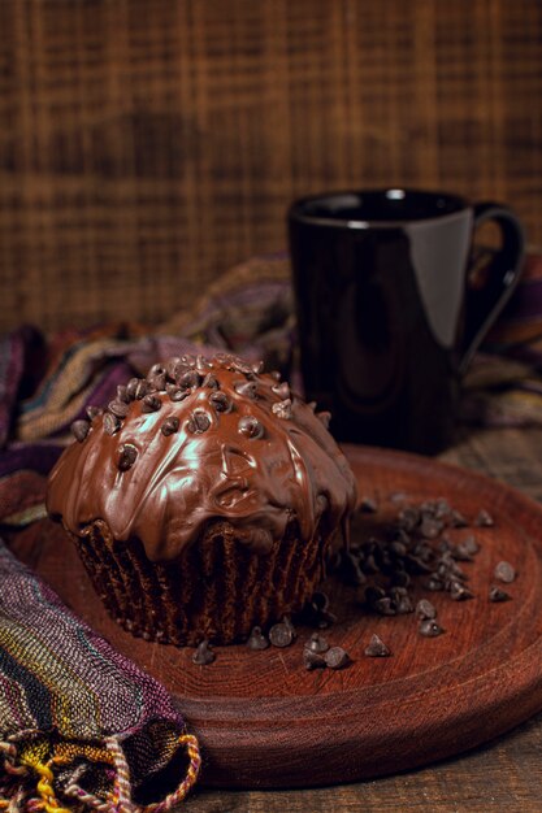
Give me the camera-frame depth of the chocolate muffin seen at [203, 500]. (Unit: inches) 21.6 in or so.
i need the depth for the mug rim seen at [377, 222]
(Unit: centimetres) I'd estimate 69.5 cm.
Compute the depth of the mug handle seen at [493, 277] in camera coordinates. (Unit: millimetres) Roughly 752 mm.
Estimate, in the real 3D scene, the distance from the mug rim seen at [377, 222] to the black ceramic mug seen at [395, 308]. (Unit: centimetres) approx 3.5 cm
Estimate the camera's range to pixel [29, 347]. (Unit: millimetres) 767 mm.
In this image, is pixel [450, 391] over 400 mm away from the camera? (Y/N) Y
